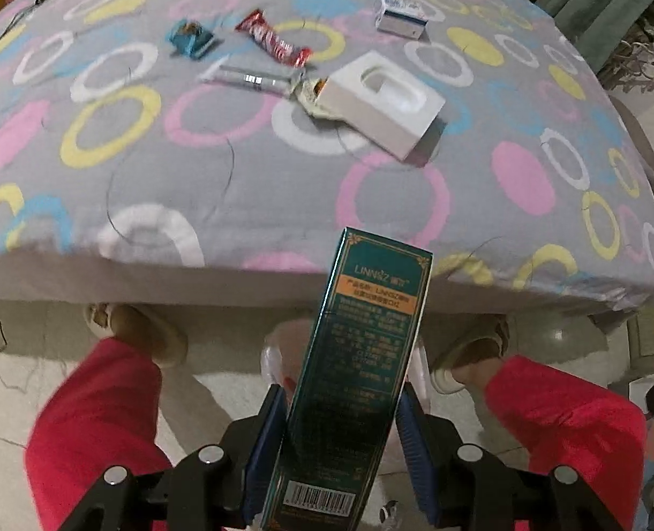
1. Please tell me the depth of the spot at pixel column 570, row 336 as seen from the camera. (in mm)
804mm
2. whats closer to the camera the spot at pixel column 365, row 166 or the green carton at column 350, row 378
The green carton at column 350, row 378
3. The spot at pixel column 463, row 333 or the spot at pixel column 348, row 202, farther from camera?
The spot at pixel column 463, row 333
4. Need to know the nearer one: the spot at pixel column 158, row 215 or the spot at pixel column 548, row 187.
The spot at pixel column 158, row 215
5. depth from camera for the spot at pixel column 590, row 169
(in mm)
375mm
